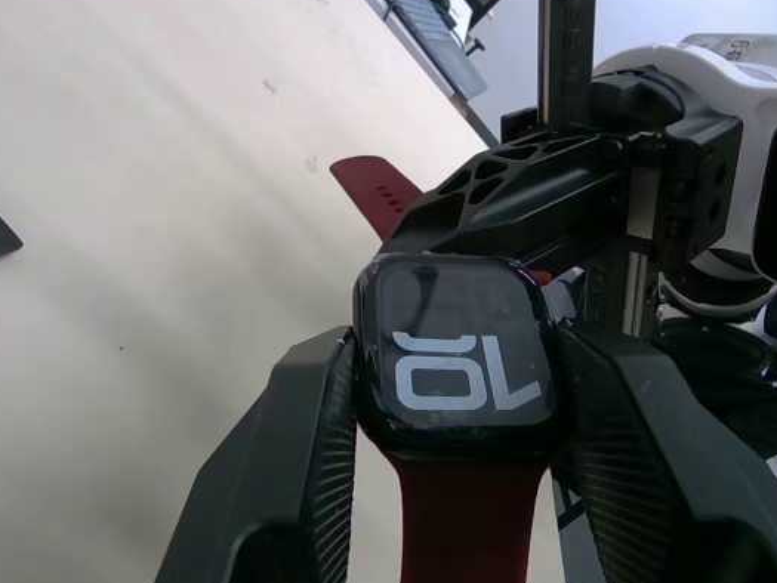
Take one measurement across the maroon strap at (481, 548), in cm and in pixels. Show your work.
Actual span ≈ 2.0 cm
Opposite edges: (403, 548), (527, 548)
Span in the image = 527 − 403 = 124 px
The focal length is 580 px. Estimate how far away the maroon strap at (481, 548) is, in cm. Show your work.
Distance = focal length × actual span / span in the image = 580 × 2.0 / 124 = 9.4 cm
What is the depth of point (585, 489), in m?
0.087
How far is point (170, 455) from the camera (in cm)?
14.8
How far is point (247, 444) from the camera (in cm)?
6.7
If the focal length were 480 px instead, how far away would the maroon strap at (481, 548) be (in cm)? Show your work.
Distance = focal length × actual span / span in the image = 480 × 2.0 / 124 = 7.7 cm
